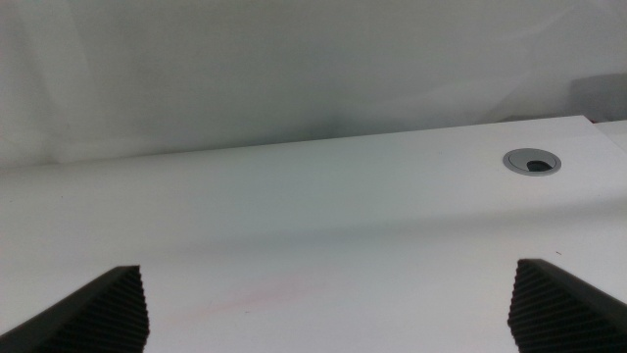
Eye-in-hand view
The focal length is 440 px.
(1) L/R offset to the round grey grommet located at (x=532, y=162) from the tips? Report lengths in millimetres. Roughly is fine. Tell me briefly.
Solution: 226 mm to the right, more or less.
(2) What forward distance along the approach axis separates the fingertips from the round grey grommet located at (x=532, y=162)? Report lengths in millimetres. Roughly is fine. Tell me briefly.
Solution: Approx. 352 mm.
